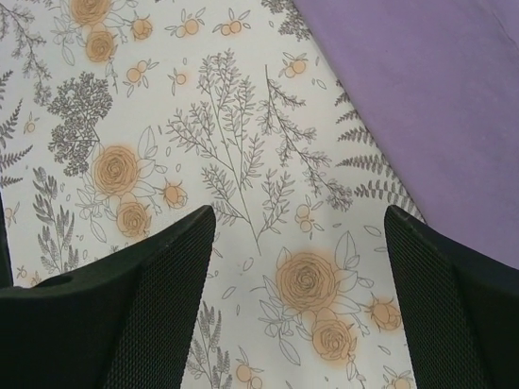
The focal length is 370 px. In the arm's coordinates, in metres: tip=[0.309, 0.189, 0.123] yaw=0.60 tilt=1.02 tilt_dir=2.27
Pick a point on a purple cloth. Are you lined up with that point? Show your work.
Purple cloth: pixel (462, 42)
Spot straight below the gripper: (327, 216)
Offset right in the image: about 0.095 m
Offset up in the image: about 0.118 m
Image right, in the arm's axes = (cos(yaw), sin(yaw)) = (cos(0.60), sin(0.60)) = (0.825, 0.565)
Image up, in the arm's axes = (-sin(yaw), cos(yaw)) = (-0.565, 0.825)
Move = offset right * image right + offset up * image up = 0.095 * (0.825, 0.565) + 0.118 * (-0.565, 0.825) = (0.012, 0.151) m
Goal = tip + move = (0.309, 0.189) + (0.012, 0.151) = (0.321, 0.340) m
Length of the move = sqrt(0.012^2 + 0.151^2) = 0.151 m
Lined up (within 0.02 m)? 0.151 >= 0.02, so no
